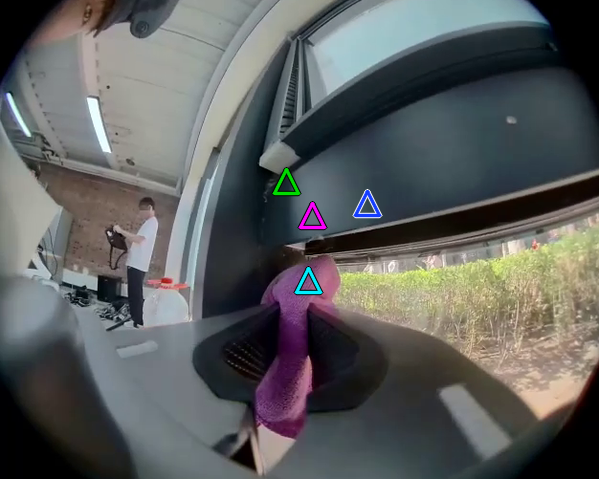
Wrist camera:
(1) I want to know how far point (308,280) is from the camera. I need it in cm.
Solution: approx. 10.4 centimetres
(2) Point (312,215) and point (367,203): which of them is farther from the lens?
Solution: point (312,215)
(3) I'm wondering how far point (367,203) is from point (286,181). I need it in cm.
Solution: approx. 7.8 centimetres
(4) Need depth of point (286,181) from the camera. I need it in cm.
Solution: approx. 12.1 centimetres
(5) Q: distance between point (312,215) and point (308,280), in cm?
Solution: approx. 4.7 centimetres
